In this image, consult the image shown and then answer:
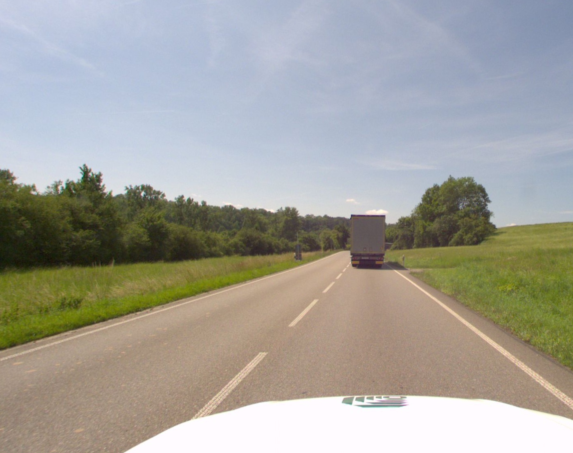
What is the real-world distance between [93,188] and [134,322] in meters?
46.2

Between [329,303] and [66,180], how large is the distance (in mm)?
46614

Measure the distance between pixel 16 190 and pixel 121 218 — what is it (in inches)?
508

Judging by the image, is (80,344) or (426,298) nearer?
(80,344)

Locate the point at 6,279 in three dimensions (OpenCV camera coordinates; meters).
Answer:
(-16.70, 3.33, 28.64)

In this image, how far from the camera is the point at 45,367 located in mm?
5940

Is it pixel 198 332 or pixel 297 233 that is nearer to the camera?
pixel 198 332

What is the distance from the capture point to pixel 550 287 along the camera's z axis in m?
11.0

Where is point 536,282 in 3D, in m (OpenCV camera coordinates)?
(8.68, 1.90, 12.23)

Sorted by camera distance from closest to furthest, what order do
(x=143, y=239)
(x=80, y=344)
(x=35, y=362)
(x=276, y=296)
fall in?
1. (x=35, y=362)
2. (x=80, y=344)
3. (x=276, y=296)
4. (x=143, y=239)

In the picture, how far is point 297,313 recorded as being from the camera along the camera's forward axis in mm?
9529

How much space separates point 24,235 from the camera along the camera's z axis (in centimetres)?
3872

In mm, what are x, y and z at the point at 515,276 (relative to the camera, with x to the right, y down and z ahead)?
(9393, 1970, 14587)

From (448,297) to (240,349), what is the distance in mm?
7646

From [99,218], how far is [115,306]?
39.8 m

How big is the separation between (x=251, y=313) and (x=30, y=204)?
37.2 meters

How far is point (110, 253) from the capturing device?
161ft

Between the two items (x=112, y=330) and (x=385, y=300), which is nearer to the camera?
(x=112, y=330)

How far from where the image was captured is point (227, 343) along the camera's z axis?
6.74 meters

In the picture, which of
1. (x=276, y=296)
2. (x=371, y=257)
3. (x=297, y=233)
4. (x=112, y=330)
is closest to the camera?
(x=112, y=330)

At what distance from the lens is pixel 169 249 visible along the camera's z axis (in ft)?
211

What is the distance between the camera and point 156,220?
6151 cm

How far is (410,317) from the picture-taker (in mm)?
8269
